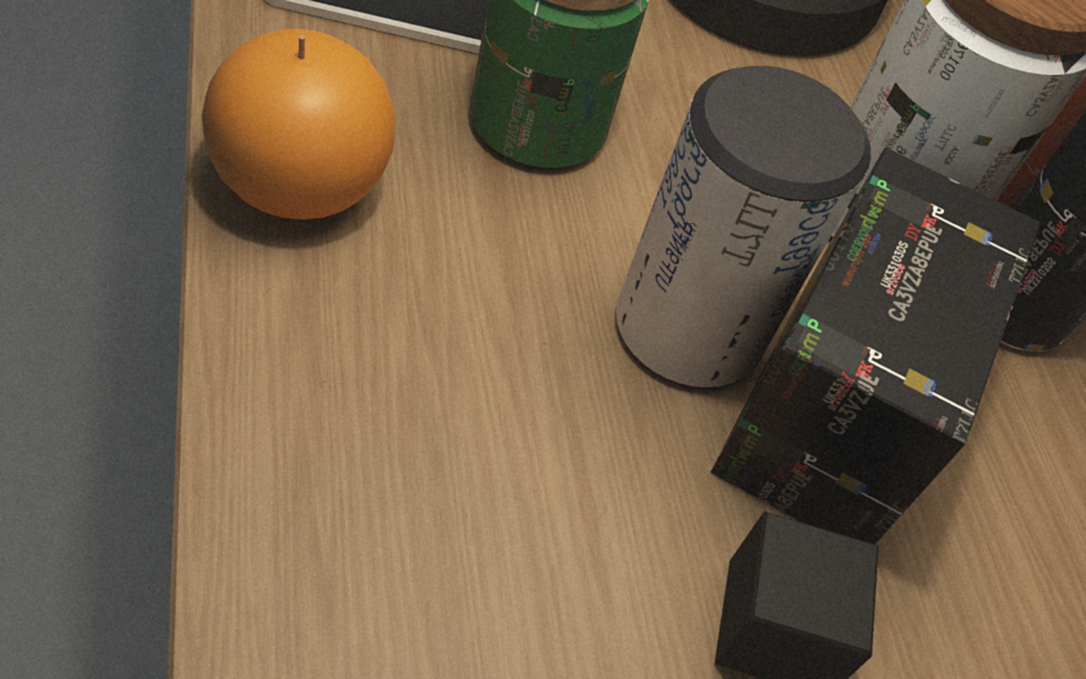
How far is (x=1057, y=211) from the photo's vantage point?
473 millimetres

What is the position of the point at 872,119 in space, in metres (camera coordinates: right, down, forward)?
(0.141, -0.094, 0.499)

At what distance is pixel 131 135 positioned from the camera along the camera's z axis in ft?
5.513

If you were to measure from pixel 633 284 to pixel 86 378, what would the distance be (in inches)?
44.80

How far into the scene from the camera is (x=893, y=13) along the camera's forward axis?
669mm

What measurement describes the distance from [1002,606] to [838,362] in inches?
5.28

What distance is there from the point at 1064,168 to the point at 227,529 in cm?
35.2

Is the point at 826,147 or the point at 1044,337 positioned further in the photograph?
the point at 1044,337

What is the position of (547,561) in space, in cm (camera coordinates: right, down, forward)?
(0.2, 8.1, 42.6)

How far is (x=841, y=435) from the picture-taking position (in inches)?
16.14

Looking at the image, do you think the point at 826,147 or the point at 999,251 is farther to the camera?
the point at 999,251

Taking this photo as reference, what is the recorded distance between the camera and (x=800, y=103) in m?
0.414

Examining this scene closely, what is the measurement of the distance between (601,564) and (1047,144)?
28.3 centimetres

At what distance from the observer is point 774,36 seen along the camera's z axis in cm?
61.3

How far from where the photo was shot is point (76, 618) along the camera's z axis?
49.62 inches

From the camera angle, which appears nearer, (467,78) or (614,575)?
(614,575)

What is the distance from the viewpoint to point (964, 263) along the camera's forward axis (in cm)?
43.3
